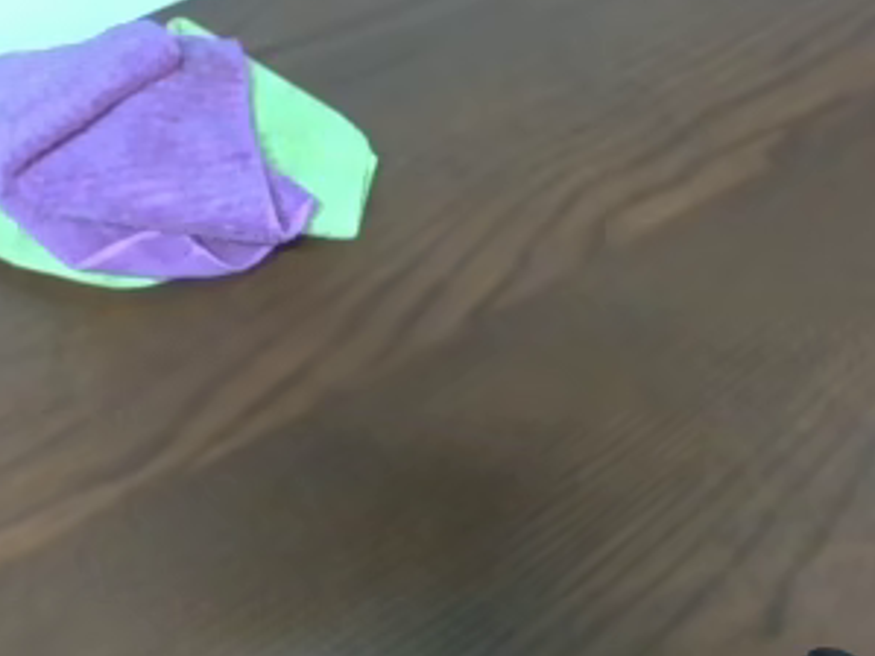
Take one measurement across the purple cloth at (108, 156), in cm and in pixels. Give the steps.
True size: about 12.0 cm
Edge pixels: (81, 45), (138, 272)
Size in the image = sqrt((138 - 81)^2 + (272 - 45)^2) = 234 px
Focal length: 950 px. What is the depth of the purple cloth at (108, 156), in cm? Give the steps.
Depth = focal length * true size / size in the image = 950 * 12.0 / 234 = 48.7 cm
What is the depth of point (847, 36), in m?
0.525
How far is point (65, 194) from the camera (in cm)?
44.7
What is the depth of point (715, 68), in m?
0.523
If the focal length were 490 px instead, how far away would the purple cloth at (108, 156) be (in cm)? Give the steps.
Depth = focal length * true size / size in the image = 490 * 12.0 / 234 = 25.1 cm
